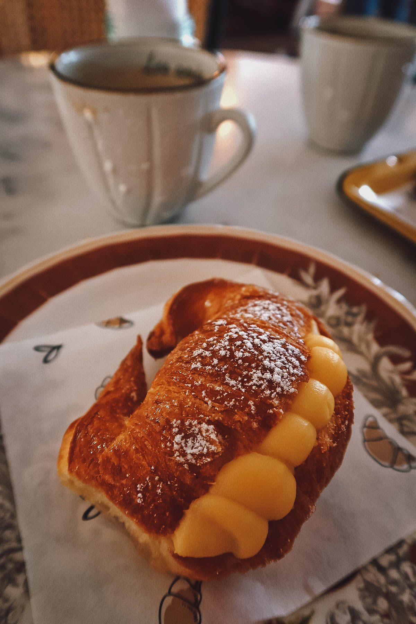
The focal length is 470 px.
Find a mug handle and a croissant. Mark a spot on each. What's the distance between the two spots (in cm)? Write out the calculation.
Mug handle: pixel (238, 155), depth ≈ 26.9 cm
Croissant: pixel (217, 431), depth ≈ 15.4 cm
Gap across the image ≈ 12.9 cm
Depth gap = 26.9 − 15.4 = 11.5 cm
Total distance = √(gap across the image² + depth gap²) = √(12.9² + 11.5²) = 17.3 cm
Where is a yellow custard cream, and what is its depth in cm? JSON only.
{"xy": [264, 468], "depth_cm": 14.9}
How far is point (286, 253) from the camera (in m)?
0.250
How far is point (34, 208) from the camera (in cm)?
30.0
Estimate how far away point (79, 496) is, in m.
0.170
